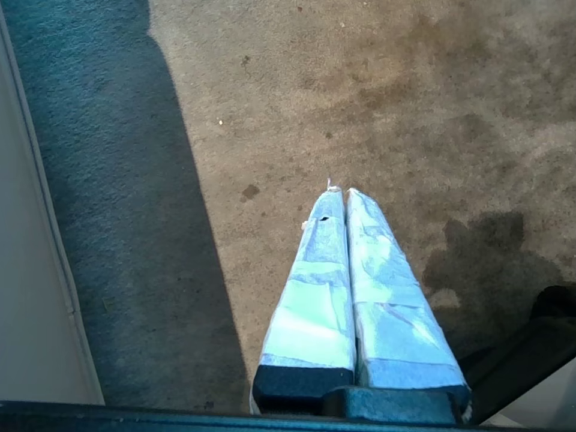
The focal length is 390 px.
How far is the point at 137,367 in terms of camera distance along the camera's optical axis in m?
0.601

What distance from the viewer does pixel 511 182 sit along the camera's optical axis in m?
0.541

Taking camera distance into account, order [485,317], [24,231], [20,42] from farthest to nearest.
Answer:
[20,42] > [485,317] > [24,231]

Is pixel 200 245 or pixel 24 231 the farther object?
pixel 200 245

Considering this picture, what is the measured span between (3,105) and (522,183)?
0.646 metres

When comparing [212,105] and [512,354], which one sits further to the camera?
[212,105]

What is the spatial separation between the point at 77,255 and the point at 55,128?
0.636 feet

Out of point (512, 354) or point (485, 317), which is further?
point (485, 317)

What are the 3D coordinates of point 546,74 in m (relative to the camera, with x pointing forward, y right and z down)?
(0.532, 0.367, -0.201)

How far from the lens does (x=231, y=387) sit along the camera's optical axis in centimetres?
58.8

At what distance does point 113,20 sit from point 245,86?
0.218 metres

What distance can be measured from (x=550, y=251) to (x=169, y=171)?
56.9cm

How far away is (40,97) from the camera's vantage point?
0.597 metres

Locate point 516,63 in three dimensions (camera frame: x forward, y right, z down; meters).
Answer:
(0.535, 0.324, -0.217)

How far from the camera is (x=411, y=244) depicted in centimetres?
55.7

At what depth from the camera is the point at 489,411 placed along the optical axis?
330mm

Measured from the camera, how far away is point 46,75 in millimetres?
595

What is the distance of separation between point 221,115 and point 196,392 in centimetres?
41.9

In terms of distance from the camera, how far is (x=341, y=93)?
55.9 centimetres

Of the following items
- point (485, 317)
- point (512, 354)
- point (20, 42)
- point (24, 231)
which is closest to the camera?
point (512, 354)

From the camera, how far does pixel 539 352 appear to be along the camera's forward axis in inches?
13.25

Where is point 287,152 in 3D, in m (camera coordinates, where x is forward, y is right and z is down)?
(0.569, -0.001, -0.093)

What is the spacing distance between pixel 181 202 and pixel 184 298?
0.144 m
